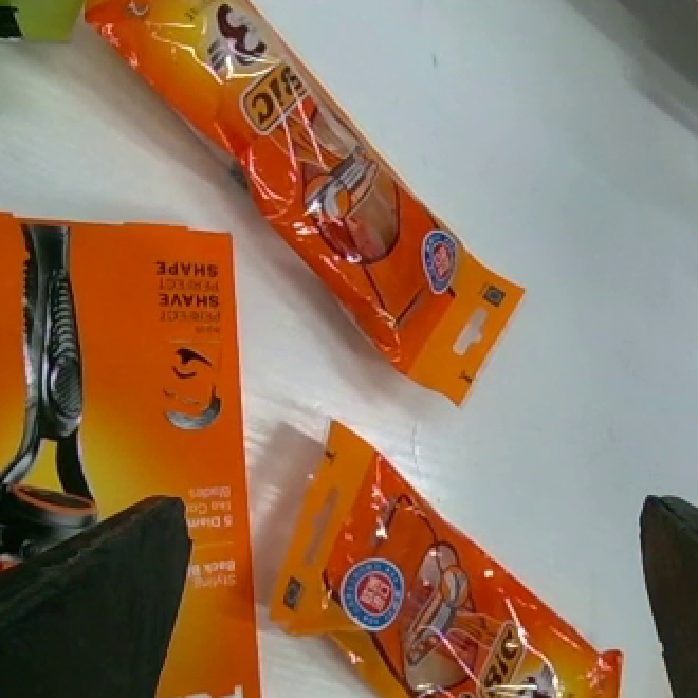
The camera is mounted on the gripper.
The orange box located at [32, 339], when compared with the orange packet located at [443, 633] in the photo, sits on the left.
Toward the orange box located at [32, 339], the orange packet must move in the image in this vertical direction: up.
